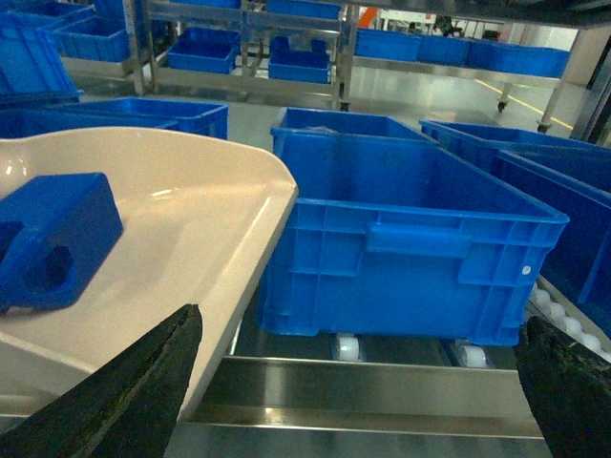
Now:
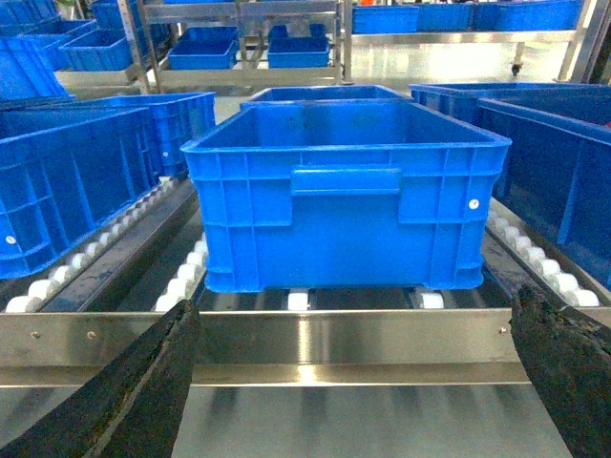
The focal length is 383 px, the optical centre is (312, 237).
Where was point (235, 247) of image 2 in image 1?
[296, 291]
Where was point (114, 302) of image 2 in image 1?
hidden
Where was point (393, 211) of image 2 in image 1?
[452, 270]
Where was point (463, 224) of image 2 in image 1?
[515, 288]
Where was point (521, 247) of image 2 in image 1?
[542, 301]
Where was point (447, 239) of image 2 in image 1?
[496, 300]
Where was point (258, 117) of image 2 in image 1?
[290, 146]
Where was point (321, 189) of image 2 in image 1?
[395, 248]
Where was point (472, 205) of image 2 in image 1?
[524, 271]
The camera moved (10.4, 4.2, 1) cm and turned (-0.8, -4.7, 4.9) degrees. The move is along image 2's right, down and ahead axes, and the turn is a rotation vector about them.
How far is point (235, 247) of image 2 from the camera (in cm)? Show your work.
In image 1: (296, 291)
Lens distortion: small
Without the rotation = (296, 291) rotated by (0.8, 4.7, -4.9) degrees = (332, 285)
Shift in x = 332 - 235 = 97 px
Pixels from centre = 332 - 312 = 20 px
Depth = (focal length * move right - pixels from centre * move ahead) / shift = (383 * 10.4 - 20 * 1) / 97 = (3983.2 - 20) / 97 = 3963.2 / 97 = 40.9 cm
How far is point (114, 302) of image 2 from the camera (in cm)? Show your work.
In image 1: hidden, so can't triangulate
Depth by eye ≈ 45.1 cm
